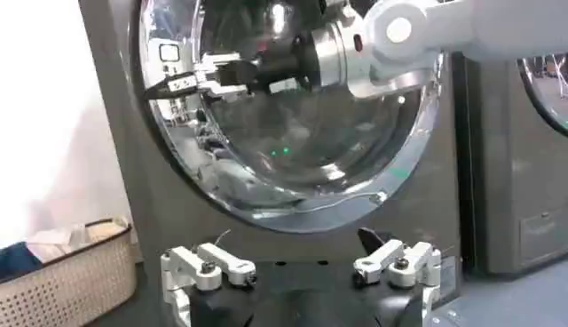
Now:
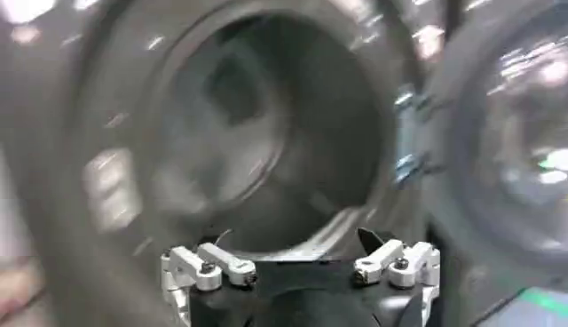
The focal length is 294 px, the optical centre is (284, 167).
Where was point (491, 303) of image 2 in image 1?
[546, 248]
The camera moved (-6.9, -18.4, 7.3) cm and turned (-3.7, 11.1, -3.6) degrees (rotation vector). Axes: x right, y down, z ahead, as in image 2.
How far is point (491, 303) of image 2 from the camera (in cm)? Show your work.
In image 1: (546, 248)
Lens distortion: small
Corrected for the turn = (546, 248) rotated by (3.7, -11.1, 3.6) degrees = (451, 231)
Shift in y = 231 - 303 = -72 px
Pixels from centre = 231 - 167 = 64 px
Depth = (focal length × move down - pixels from centre × move ahead) / shift = (294 × (-18.4) - 64 × 7.3) / (-72) = (-5409.6 - 467.2) / (-72) = -5876.8 / (-72) = 81.6 cm
